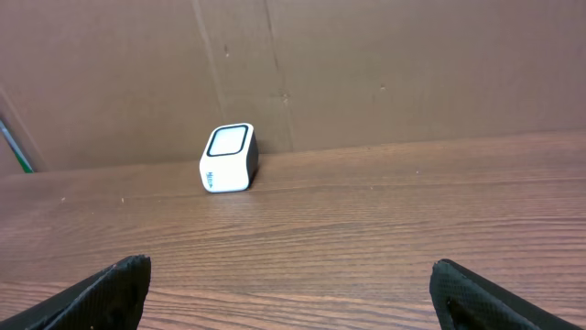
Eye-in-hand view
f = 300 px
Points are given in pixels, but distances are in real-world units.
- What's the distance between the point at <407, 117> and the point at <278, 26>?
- 30.3 centimeters
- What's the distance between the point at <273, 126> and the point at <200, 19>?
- 25.5 centimeters
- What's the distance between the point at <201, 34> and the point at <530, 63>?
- 59.6 centimeters
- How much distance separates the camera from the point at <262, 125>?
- 65.4 centimeters
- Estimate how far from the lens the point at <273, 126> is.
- 65.0 centimeters
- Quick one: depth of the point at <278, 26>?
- 55.5 centimeters
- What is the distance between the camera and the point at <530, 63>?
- 49.3 centimeters
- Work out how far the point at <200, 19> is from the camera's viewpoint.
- 58.0 centimeters
